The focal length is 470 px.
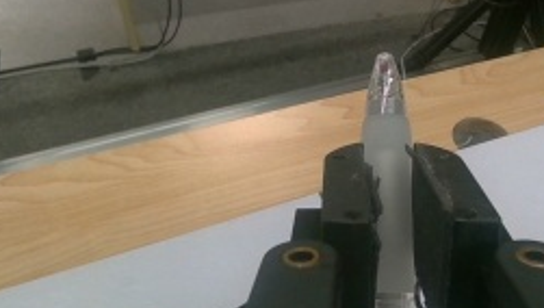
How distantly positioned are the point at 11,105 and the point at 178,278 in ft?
4.226

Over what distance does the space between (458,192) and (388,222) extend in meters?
0.017

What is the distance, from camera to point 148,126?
51.44 inches

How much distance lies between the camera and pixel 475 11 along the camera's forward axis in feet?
4.388

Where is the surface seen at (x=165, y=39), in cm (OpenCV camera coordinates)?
(-32.6, -35.7, 155.8)

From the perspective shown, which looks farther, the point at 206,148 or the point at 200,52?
the point at 200,52

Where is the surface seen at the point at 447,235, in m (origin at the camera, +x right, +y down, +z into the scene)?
(0.029, 0.014, 0.074)

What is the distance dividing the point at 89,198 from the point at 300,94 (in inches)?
42.87

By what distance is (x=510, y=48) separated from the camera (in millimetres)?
1364

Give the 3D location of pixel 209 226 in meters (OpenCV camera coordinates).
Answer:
(-0.036, 0.044, 0.286)

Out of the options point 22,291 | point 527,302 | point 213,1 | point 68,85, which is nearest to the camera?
point 527,302

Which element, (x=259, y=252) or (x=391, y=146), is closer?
(x=391, y=146)

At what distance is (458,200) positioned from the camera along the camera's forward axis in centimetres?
7.8

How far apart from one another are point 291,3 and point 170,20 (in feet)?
1.389

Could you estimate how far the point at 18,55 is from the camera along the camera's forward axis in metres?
1.512

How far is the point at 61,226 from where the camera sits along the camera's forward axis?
0.313m

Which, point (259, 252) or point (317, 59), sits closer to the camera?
point (259, 252)

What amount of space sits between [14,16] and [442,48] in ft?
4.501

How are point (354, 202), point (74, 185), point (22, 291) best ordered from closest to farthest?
1. point (354, 202)
2. point (22, 291)
3. point (74, 185)

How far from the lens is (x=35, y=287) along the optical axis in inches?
10.36

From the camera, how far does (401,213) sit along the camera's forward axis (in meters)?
0.095

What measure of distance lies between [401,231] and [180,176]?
0.854 feet

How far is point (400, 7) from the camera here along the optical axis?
1709 millimetres
